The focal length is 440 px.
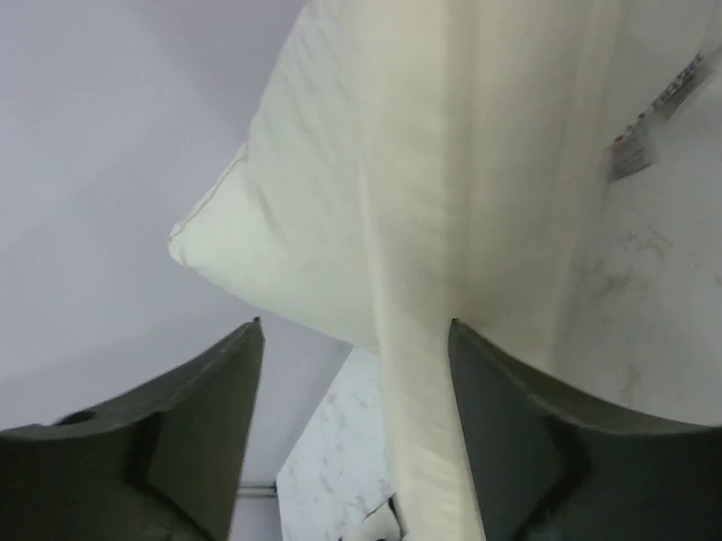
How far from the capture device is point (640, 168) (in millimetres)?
420

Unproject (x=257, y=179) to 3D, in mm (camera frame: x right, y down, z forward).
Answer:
(-110, -100, 481)

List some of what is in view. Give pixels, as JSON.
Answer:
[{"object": "pillow", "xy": [451, 224]}]

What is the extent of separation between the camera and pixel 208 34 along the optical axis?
527 millimetres

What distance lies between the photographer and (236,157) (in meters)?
0.538

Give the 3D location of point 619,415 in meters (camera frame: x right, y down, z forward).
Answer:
(0.043, 0.024, 0.072)

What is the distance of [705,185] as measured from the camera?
0.368 metres

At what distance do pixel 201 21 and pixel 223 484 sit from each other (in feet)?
1.842

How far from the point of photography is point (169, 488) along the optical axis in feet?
0.252

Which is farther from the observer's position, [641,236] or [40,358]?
[40,358]

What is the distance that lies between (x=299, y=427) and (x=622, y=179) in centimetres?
81.2

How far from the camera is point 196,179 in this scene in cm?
62.3

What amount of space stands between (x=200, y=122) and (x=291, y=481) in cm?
76.5

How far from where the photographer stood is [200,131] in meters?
0.588

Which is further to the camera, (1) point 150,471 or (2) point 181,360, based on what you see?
(2) point 181,360

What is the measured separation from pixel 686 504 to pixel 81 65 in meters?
0.653

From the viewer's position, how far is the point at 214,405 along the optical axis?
0.099m

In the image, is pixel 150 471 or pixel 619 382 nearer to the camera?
pixel 150 471
